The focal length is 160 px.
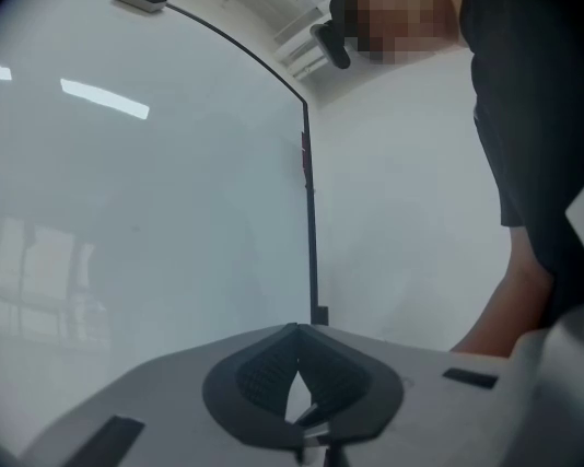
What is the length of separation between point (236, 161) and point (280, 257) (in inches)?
6.28

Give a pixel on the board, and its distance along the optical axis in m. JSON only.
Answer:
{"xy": [144, 205], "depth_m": 0.133}

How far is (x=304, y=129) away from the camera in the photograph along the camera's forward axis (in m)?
0.39

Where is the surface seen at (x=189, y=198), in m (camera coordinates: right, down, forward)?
(-0.116, -0.041, 0.170)

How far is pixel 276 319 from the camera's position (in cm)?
22.2

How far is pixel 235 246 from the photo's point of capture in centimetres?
20.3

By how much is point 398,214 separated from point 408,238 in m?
0.13

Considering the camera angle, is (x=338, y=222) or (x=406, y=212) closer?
(x=406, y=212)

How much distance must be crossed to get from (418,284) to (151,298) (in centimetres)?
83.8

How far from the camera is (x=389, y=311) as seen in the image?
62.6cm

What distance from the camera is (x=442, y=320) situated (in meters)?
0.48

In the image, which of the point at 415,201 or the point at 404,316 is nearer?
the point at 404,316

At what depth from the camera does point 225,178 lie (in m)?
0.21

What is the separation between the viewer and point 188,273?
0.509 feet

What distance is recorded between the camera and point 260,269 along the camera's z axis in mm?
224

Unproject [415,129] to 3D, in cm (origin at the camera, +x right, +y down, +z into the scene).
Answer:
(70.3, -61.4, 73.6)

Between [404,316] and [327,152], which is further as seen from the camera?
[327,152]

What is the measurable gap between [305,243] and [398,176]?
76.3 cm
